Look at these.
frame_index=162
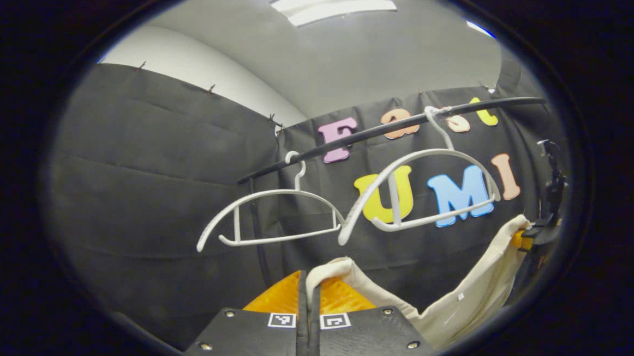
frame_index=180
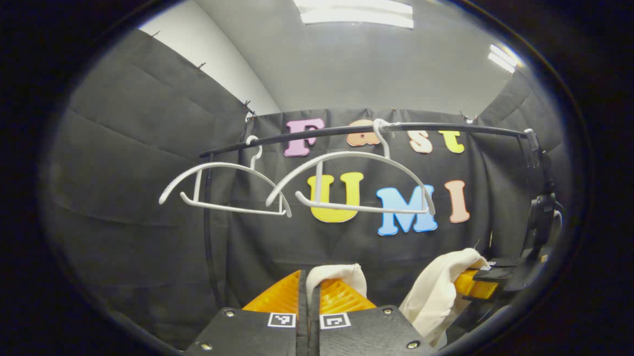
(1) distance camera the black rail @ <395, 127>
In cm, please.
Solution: 32.7 cm
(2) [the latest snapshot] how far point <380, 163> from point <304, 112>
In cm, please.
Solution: 78.9 cm
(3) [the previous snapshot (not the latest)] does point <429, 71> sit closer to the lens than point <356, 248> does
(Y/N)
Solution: N
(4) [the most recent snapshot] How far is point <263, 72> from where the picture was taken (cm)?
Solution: 226.3 cm
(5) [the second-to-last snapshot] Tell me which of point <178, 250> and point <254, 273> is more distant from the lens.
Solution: point <254, 273>
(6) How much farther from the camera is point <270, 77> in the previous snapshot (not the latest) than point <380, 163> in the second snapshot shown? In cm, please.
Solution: 122.7 cm
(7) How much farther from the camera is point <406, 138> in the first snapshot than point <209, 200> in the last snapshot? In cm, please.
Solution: 48.8 cm
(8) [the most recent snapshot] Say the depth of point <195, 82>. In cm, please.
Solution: 78.5 cm
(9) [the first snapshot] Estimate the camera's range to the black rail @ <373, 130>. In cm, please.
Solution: 29.6 cm
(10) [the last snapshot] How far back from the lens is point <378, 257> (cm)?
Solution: 76.0 cm
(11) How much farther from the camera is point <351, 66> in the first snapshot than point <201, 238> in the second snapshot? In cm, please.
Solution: 131.5 cm
